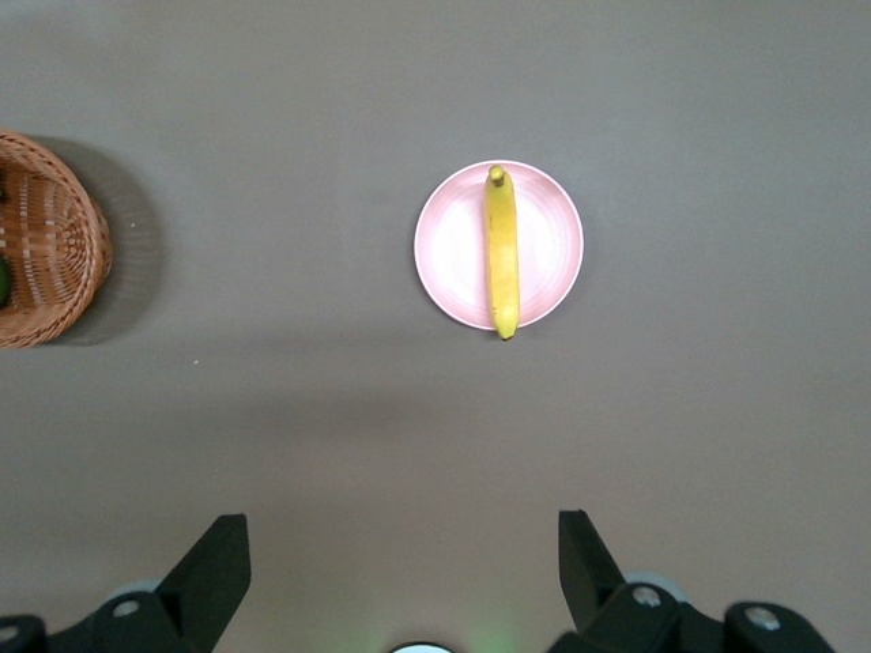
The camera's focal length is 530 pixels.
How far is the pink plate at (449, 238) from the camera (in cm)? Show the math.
True span: about 19.5 cm
Opposite edges: (415, 245), (583, 245)
Span in the image = 583 - 415 = 168 px
Depth = focal length * true span / span in the image = 530 * 19.5 / 168 = 61.5 cm
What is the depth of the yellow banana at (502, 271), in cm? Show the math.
True span: about 19.5 cm
Opposite edges: (498, 166), (505, 339)
Span in the image = sqrt((505 - 498)^2 + (339 - 166)^2) = 173 px
Depth = focal length * true span / span in the image = 530 * 19.5 / 173 = 59.7 cm
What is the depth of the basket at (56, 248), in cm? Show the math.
True span: about 19.9 cm
Opposite edges: (55, 157), (55, 336)
Span in the image = 336 - 157 = 179 px
Depth = focal length * true span / span in the image = 530 * 19.9 / 179 = 58.9 cm
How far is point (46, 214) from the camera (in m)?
0.63
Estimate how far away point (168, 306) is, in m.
0.66
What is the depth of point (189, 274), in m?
0.65
